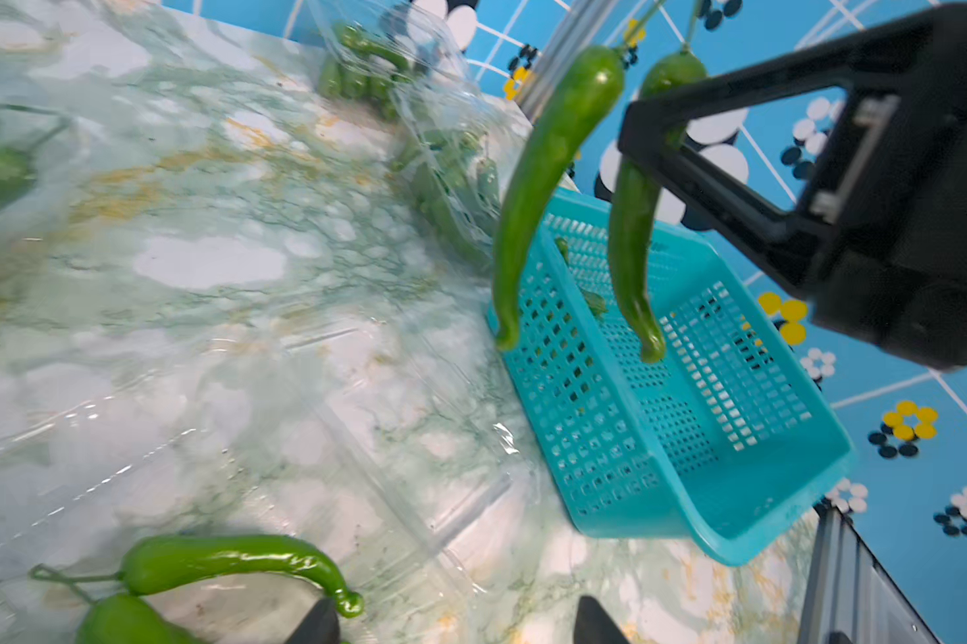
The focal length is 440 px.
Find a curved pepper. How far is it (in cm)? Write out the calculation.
Location: (170, 560)
Edge pixels: (125, 555), (343, 579)
Size in pixels = √((343 − 125)² + (579 − 555)²) = 219 px
True size ≈ 8.9 cm
Depth = focal length × true size / size in pixels = 440 × 8.9 / 219 = 17.9 cm
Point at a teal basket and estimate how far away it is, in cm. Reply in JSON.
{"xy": [701, 445], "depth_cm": 47.9}
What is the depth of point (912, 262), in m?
0.100
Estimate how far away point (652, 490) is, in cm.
24.7
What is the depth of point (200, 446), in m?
0.218
